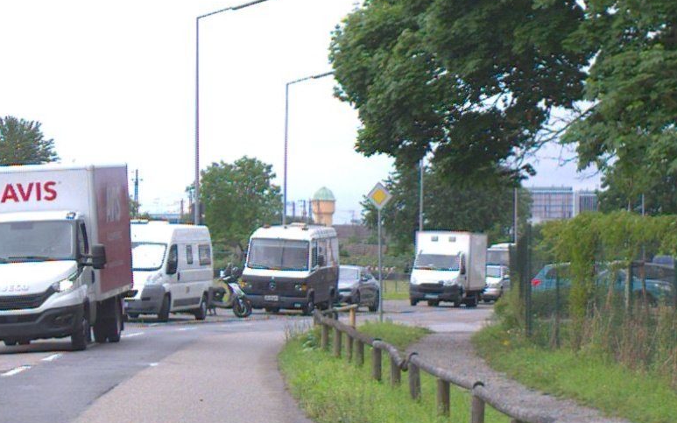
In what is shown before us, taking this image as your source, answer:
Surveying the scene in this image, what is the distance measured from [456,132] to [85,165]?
21.7 feet

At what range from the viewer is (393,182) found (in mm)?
60276

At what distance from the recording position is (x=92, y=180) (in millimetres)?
48768

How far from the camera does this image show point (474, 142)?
50.9 m

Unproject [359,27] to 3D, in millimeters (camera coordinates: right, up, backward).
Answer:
(355, 3090, -50949)

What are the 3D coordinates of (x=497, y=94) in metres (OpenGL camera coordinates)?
(2.54, 1.87, -48.57)

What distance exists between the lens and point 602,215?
35.2m

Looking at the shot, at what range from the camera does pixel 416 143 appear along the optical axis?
172 ft

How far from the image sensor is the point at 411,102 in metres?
49.3

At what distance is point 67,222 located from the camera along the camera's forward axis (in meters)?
48.7

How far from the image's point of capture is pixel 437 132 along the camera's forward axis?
50.4 metres

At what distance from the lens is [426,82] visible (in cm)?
4858

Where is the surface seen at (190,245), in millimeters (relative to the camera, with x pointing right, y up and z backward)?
(-3683, -848, -74601)
